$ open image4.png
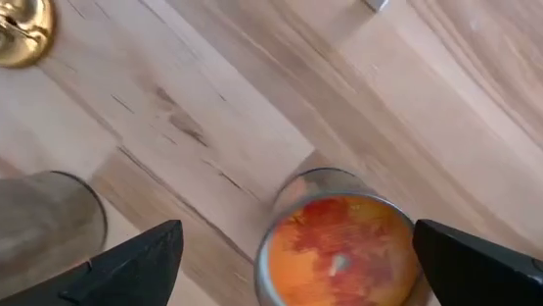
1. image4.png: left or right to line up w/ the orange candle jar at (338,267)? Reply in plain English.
Right.
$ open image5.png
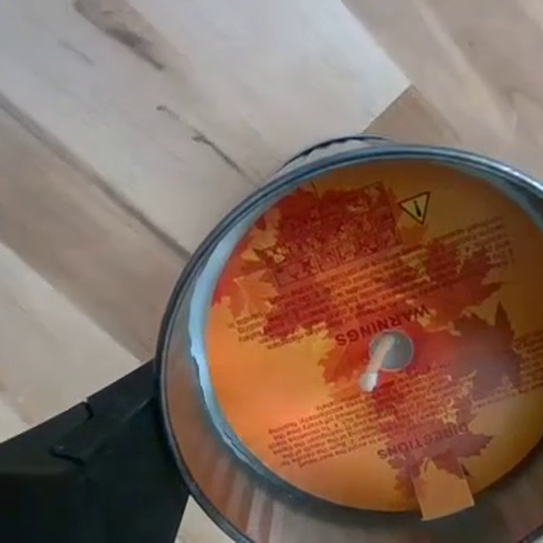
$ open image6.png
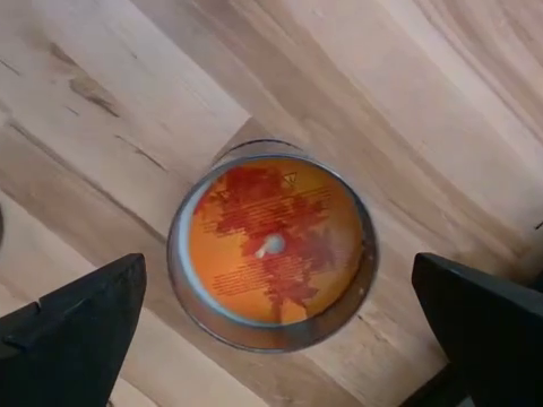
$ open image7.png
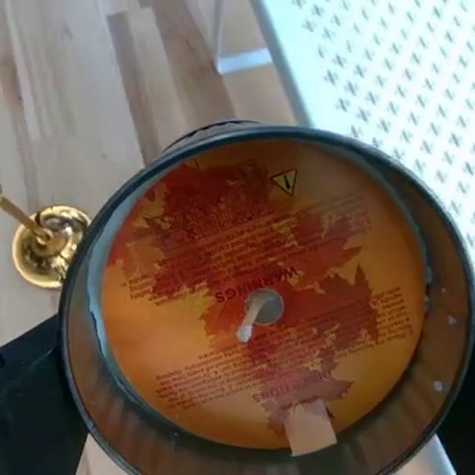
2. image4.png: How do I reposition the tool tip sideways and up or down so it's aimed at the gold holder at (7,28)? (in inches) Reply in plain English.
Needs 7.4 inches left and 2.9 inches up to point at the gold holder at (7,28).
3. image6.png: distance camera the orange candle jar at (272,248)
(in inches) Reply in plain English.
The orange candle jar at (272,248) sits about 5.8 inches away.
